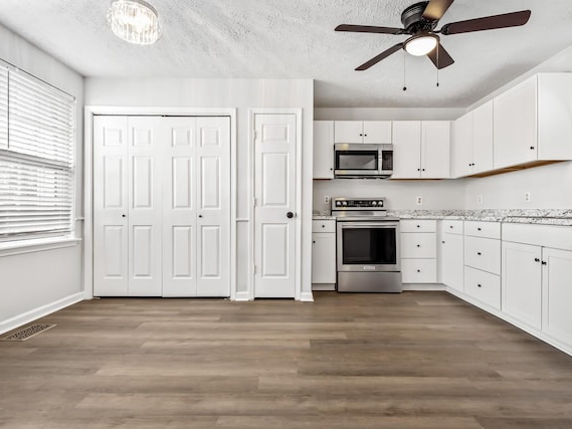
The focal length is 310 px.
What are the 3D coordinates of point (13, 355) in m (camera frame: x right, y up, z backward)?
(-1.83, -0.95, -2.13)

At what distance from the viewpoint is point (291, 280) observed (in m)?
3.49

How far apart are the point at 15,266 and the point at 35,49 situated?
1957 millimetres

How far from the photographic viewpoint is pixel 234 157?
3.45 meters

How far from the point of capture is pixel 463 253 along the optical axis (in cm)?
332

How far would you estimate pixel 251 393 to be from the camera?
65.3 inches

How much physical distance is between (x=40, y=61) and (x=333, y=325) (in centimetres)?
359

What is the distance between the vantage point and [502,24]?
6.05ft

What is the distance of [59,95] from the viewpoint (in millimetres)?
3164

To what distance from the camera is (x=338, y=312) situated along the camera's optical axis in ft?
9.79

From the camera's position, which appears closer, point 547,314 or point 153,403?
point 153,403

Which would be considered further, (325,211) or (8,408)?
(325,211)

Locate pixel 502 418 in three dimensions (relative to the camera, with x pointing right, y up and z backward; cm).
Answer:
(102, -97, -144)

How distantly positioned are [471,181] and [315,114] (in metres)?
2.36

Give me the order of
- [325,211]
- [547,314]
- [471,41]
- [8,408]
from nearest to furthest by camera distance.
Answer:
[8,408], [547,314], [471,41], [325,211]

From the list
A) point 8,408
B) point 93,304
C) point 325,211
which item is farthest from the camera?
point 325,211

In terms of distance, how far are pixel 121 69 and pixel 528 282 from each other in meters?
4.27

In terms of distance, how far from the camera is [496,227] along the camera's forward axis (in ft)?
9.15

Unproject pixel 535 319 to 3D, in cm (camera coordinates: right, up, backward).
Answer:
(191, -81, -233)

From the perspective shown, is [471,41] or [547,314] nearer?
[547,314]

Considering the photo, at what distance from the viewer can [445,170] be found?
4025 millimetres

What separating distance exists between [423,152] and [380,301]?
2.06 meters

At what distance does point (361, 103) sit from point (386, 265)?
2194mm
